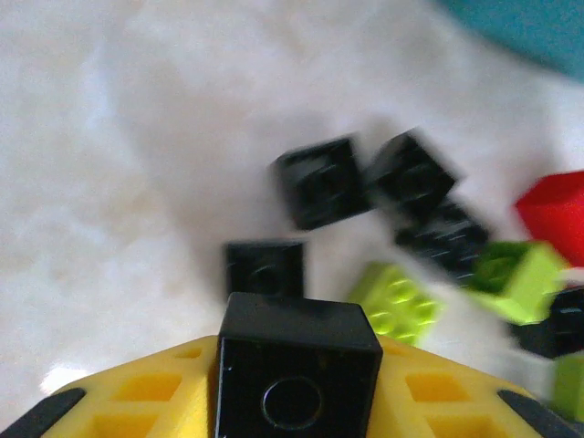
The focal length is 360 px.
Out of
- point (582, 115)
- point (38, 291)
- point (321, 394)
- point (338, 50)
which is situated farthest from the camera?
point (582, 115)

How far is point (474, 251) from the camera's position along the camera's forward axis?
0.522 feet

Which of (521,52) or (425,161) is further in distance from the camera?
(521,52)

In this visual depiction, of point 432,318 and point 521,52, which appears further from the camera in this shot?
point 521,52

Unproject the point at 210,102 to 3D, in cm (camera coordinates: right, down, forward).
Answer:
(-3.2, -5.1, 15.3)

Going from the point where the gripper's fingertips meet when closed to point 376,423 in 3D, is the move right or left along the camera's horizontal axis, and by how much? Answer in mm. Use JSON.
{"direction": "right", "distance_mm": 17}

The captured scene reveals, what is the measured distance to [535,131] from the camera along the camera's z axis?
19.4cm

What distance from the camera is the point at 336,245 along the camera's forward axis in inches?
6.52

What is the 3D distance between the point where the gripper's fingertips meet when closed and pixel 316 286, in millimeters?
71

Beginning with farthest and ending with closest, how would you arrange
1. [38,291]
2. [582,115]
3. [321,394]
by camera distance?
[582,115] → [38,291] → [321,394]

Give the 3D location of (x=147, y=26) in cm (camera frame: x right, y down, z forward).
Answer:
(-5.7, -8.1, 14.7)

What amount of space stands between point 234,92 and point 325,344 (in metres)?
0.122

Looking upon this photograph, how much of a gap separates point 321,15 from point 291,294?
0.418 ft

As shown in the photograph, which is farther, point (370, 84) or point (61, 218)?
point (370, 84)

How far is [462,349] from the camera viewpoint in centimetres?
18.2

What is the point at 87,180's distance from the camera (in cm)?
14.1

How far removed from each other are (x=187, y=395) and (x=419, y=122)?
0.162 metres

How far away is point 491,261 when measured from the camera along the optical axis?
0.173 metres

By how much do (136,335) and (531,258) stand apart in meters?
0.170

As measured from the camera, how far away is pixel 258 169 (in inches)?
6.20

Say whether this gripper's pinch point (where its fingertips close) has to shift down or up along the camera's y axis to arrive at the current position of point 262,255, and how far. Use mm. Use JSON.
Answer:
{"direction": "up", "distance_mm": 22}

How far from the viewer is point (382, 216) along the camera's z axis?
168mm

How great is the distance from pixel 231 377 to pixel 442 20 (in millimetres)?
195

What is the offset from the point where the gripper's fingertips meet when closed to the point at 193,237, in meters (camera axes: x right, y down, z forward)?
(-0.039, -0.028, 0.057)

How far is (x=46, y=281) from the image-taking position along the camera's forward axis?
0.137 metres

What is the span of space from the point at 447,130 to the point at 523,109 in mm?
50

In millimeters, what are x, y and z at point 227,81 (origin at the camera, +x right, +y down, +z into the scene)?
(-25, -61, 155)
